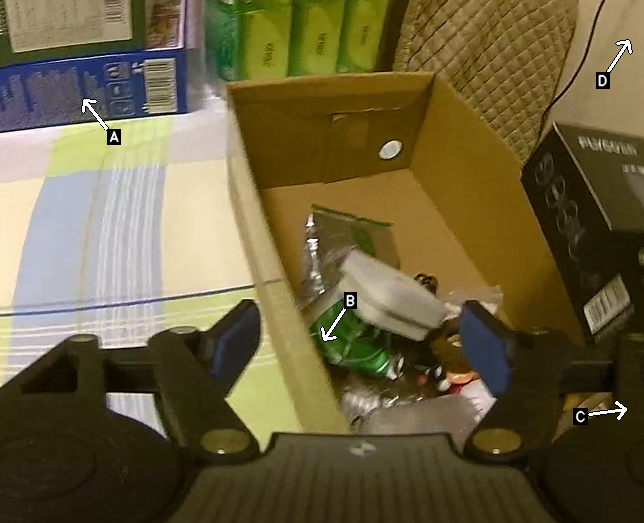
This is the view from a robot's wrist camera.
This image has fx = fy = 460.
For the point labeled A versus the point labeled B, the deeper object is the point labeled A.
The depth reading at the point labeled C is 0.061 m.
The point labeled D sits 0.633 m from the camera.
